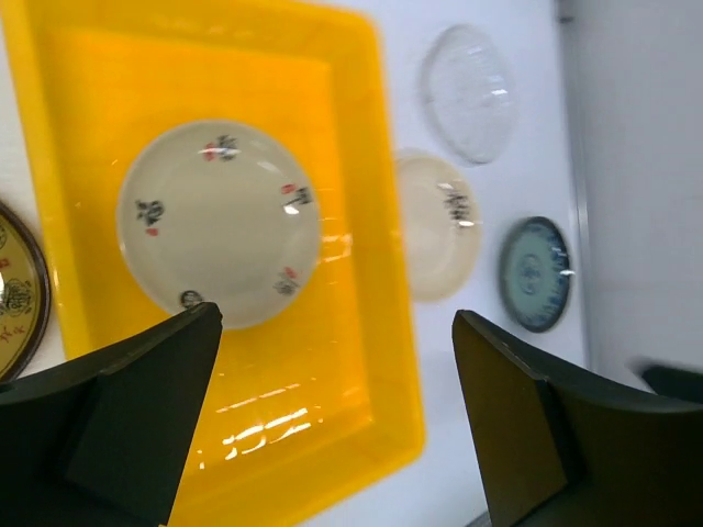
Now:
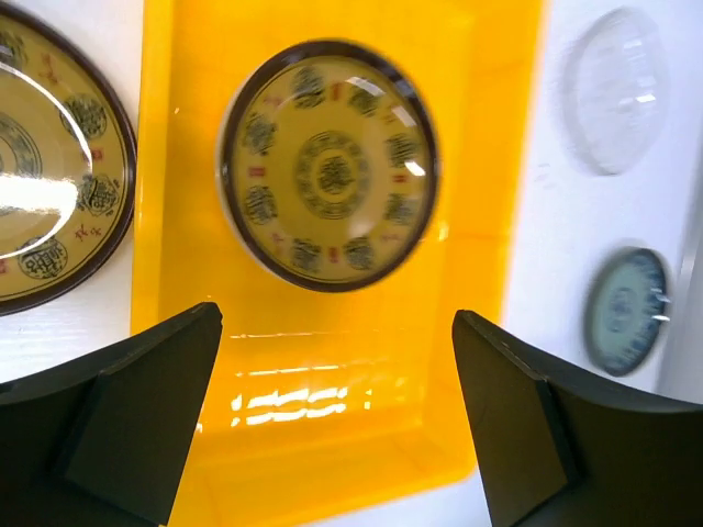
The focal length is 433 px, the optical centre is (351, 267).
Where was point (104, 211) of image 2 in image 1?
[23, 310]
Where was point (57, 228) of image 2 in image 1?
out of view
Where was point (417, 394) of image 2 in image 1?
[363, 396]
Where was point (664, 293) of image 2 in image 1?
[564, 251]
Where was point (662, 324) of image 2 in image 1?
[570, 277]
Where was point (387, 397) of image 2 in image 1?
[336, 406]
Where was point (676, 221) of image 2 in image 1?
[558, 185]
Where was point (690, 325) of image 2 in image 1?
[600, 271]
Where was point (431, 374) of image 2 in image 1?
[369, 375]
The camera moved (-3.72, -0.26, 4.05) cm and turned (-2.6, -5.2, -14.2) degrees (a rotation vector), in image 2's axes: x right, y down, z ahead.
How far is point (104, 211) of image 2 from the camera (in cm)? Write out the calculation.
In image 1: (23, 310)
Lens distortion: small
Corrected for the turn = (23, 310) rotated by (2.6, 5.2, 14.2) degrees = (82, 216)
Parallax in x = 82 - 104 = -22 px
Pixels from centre = 82 - 351 = -269 px
Depth = (focal length × move right - pixels from centre × move ahead) / parallax = (433 × (-3.72) - (-269) × 4.05) / (-22) = (-1610.76 - (-1089.45)) / (-22) = -521.31 / (-22) = 23.7 cm
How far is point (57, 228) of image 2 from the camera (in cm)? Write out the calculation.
In image 1: out of view, so can't triangulate
Estimated depth ≈ 22.9 cm
